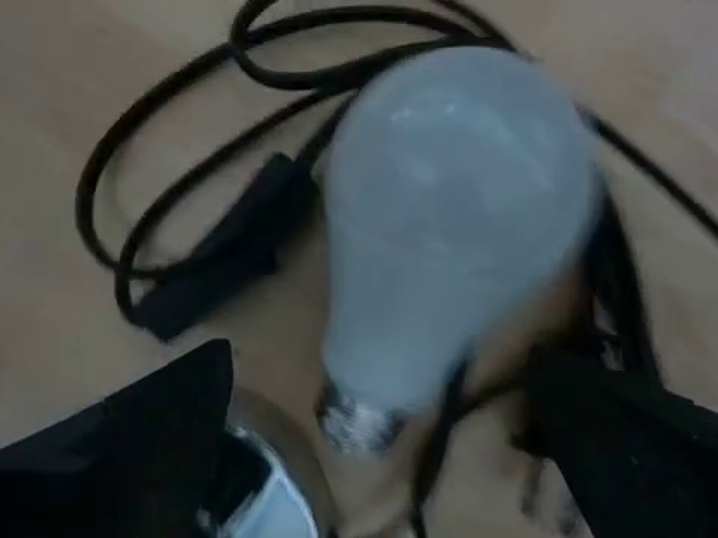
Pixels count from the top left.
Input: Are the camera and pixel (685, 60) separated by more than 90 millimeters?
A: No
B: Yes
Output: B
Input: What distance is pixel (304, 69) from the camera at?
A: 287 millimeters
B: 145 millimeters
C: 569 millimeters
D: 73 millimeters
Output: B
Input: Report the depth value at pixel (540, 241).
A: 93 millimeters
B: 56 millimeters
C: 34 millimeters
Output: A
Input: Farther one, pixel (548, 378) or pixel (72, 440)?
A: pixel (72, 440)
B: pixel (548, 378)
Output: B
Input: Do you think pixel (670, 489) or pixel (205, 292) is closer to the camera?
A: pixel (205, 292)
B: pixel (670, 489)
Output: B
